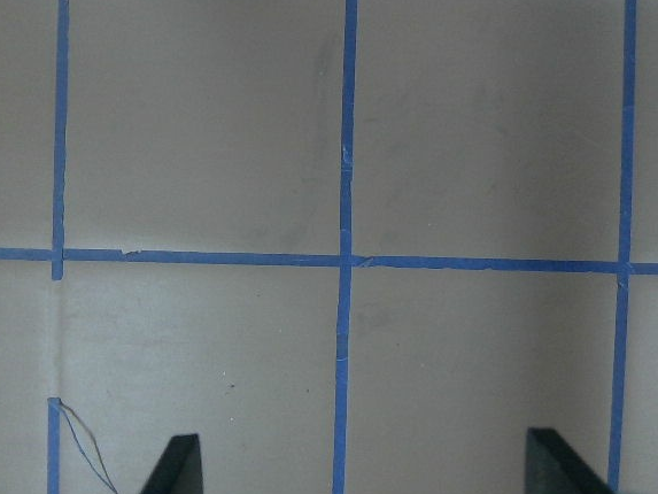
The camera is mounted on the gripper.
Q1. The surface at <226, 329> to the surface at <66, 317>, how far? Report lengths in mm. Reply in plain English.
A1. The distance separating the surface at <226, 329> and the surface at <66, 317> is roughly 139 mm.

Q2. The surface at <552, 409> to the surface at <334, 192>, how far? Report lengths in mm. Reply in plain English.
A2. The distance separating the surface at <552, 409> and the surface at <334, 192> is roughly 266 mm.

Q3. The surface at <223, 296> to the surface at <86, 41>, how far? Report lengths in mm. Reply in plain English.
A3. The distance separating the surface at <223, 296> and the surface at <86, 41> is roughly 245 mm.

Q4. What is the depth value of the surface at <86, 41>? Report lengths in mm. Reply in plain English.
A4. The distance between the lens and the surface at <86, 41> is 450 mm.

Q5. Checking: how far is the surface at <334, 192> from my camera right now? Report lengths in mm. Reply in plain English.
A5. The picture puts the surface at <334, 192> at a depth of 457 mm.

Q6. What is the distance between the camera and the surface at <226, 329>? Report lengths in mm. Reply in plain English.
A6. In camera coordinates, the surface at <226, 329> has a depth of 457 mm.

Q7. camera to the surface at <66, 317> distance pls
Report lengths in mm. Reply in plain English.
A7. Looking through the camera, the surface at <66, 317> is about 455 mm away.

